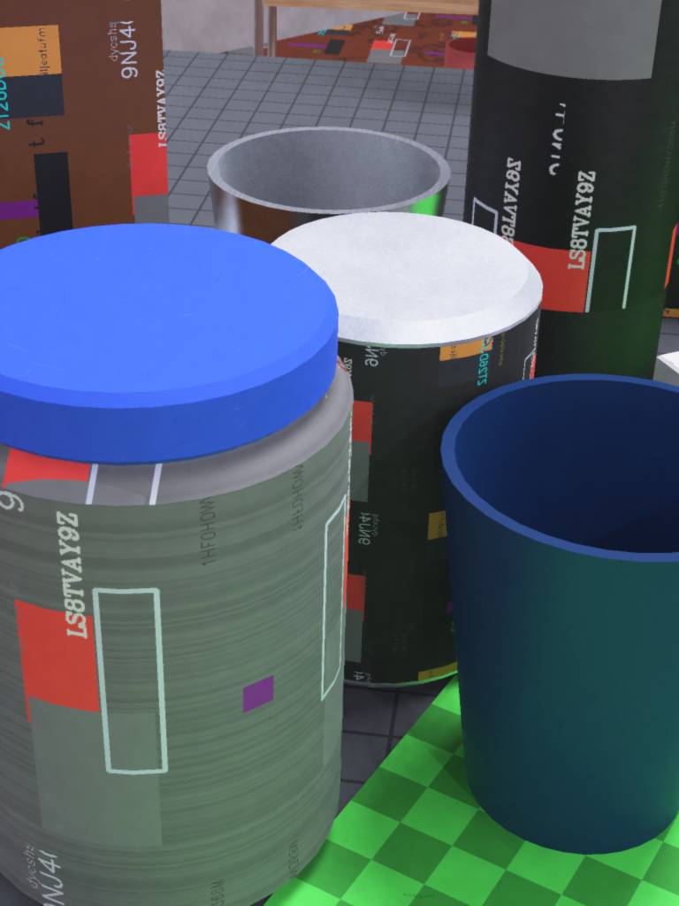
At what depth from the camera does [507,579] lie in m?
0.310

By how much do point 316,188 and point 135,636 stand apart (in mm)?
238

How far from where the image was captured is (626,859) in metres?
0.350

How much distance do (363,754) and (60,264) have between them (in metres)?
0.152

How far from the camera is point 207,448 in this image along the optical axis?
0.266m

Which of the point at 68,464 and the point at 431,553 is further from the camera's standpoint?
the point at 431,553

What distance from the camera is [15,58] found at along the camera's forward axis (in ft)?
1.105

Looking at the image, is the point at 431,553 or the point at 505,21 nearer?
the point at 431,553

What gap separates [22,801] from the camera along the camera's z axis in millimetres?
312

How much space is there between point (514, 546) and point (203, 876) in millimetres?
97

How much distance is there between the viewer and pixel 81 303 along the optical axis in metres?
0.288

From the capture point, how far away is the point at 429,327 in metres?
0.344

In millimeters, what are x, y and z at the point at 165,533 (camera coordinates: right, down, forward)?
(-31, 14, 269)

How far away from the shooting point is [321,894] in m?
0.338

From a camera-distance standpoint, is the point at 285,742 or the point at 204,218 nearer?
the point at 285,742

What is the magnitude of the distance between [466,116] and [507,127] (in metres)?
0.329

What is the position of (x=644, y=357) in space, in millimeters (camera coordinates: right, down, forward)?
(110, -35, 536)
